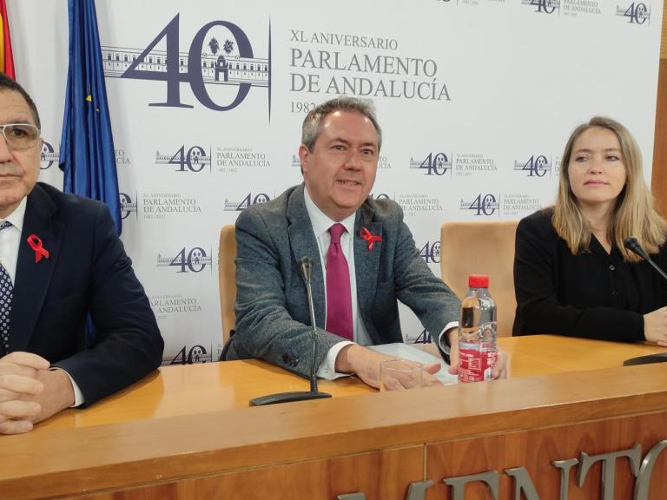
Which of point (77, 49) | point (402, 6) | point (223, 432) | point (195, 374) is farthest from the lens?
point (402, 6)

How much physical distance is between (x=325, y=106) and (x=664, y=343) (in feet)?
4.17

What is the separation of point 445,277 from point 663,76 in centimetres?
323

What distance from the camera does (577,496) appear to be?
85 cm

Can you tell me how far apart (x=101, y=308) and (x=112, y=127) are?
5.97 ft

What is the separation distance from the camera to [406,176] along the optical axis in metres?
3.97

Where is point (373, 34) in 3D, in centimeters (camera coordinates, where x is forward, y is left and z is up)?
(381, -23, 124)

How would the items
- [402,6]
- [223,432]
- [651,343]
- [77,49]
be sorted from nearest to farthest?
[223,432]
[651,343]
[77,49]
[402,6]

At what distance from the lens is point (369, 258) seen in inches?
83.7

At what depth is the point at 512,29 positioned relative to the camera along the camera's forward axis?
4146 mm

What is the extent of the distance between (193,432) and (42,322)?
1.06 m

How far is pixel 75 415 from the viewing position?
128 cm

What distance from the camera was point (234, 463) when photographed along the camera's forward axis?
676 mm

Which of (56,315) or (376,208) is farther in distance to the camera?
(376,208)

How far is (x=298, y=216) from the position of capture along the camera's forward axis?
6.76 feet

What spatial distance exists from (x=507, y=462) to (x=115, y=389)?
90cm

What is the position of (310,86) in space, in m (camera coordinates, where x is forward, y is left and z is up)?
(3.68, 0.13, 0.91)

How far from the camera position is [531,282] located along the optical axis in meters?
2.31

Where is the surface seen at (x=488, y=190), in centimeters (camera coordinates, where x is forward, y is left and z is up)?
(422, -97, 37)

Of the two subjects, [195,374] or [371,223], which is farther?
[371,223]

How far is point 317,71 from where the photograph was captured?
3682 millimetres

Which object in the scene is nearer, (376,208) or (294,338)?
(294,338)

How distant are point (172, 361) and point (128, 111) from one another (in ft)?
4.40
